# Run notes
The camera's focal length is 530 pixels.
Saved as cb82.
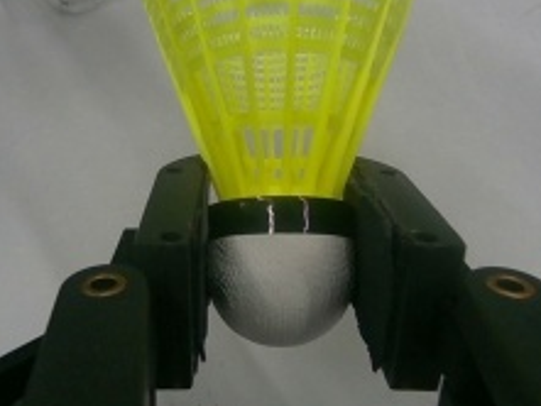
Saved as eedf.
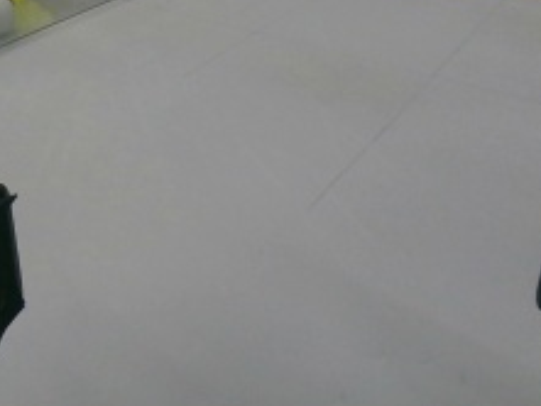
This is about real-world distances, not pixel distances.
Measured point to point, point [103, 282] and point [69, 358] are 3.1 cm apart.
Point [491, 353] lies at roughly 16.6 cm from the camera.
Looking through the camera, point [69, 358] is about 16.3 cm away.
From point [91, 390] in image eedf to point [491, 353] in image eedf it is 12.0 cm.
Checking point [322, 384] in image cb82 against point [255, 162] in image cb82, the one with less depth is point [255, 162] in image cb82.
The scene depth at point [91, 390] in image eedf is 15.5 cm.
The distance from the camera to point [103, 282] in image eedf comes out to 18.6 cm.
